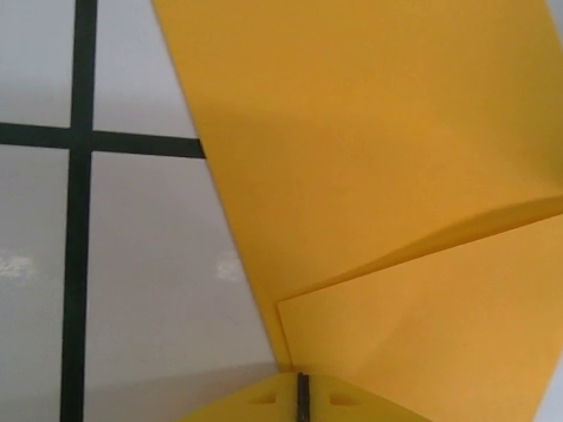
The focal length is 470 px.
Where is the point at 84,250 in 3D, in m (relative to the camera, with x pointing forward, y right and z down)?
(0.086, -0.036, 0.007)

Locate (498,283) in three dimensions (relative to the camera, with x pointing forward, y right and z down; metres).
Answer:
(0.110, 0.052, 0.017)

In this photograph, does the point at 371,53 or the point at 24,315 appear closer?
the point at 24,315

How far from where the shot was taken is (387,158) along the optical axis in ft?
0.344

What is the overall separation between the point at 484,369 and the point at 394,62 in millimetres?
75

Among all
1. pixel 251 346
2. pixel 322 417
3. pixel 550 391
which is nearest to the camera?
pixel 322 417

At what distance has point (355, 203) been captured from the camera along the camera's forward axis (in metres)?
0.101

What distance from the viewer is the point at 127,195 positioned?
89mm

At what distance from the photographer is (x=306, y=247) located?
0.319 ft

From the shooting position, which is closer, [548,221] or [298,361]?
[298,361]

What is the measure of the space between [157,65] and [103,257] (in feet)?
0.125

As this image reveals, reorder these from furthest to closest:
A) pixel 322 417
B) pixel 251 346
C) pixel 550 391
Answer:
pixel 550 391 → pixel 251 346 → pixel 322 417

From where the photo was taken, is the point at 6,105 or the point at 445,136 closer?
the point at 6,105

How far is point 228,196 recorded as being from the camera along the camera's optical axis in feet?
0.310

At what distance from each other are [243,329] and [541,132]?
0.091 m

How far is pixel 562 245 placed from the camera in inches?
4.59

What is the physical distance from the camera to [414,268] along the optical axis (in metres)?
0.103

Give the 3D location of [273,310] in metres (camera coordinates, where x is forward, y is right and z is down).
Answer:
(0.095, -0.002, 0.020)

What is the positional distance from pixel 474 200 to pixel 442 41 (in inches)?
1.53

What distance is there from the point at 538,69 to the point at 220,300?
10.0cm

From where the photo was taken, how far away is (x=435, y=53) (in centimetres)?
11.1

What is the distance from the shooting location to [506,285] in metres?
0.110

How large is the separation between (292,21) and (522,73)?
0.062 metres
